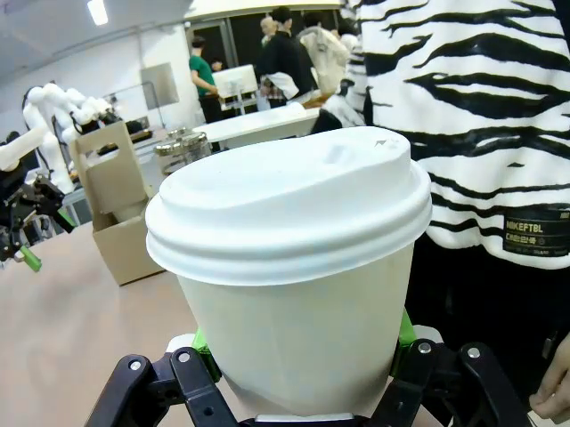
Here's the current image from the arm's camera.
larger camera distance point (93, 44) or point (103, 221) = point (93, 44)
estimated depth of point (85, 31) (m) = 3.81
how much farther point (38, 168) is than point (280, 119) (m) = 0.64
distance from camera to point (88, 302) (m) = 0.41
point (118, 167) depth estimate (m) = 0.47
